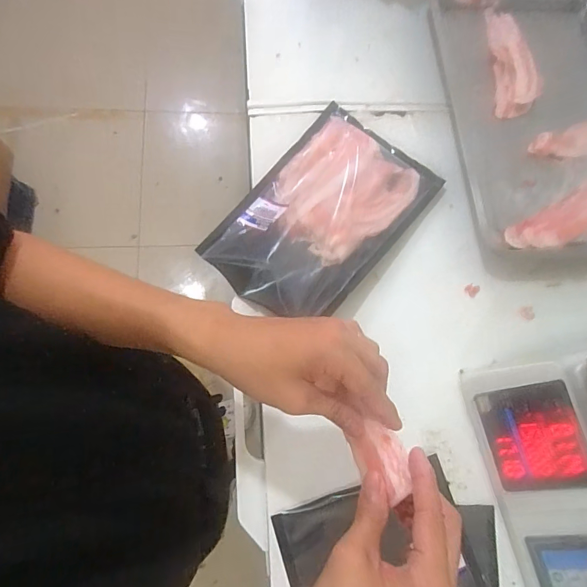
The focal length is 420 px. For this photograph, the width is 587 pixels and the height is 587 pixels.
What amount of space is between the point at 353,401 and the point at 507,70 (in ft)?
1.93

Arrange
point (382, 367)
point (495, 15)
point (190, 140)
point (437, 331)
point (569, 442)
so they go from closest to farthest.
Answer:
1. point (382, 367)
2. point (569, 442)
3. point (437, 331)
4. point (495, 15)
5. point (190, 140)

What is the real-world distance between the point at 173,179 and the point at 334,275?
1.55 m

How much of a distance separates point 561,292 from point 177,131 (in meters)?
1.61

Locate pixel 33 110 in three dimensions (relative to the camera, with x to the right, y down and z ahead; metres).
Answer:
(-1.025, -0.726, 1.661)

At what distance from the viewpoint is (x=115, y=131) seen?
172.3 centimetres

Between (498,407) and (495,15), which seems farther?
(495,15)

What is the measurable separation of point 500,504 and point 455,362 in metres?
0.17

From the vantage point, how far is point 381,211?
1.799 feet

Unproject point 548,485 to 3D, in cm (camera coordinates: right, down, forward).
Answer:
(27.9, 21.0, 44.9)

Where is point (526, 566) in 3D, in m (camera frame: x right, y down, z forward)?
(0.260, 0.303, 0.462)

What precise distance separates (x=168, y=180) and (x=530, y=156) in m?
1.61

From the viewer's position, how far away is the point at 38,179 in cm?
178.8

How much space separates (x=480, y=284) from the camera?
0.55 meters

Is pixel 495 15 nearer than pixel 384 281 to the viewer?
No

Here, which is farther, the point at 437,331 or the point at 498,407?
the point at 437,331

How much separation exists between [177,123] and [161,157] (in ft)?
0.55

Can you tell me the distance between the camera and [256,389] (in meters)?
0.31

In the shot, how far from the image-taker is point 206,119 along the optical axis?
5.741 ft

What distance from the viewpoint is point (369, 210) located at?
1.793 ft

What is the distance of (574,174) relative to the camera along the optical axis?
0.59 meters

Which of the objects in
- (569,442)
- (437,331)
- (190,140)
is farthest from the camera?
(190,140)

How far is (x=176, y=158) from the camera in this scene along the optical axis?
1817 millimetres
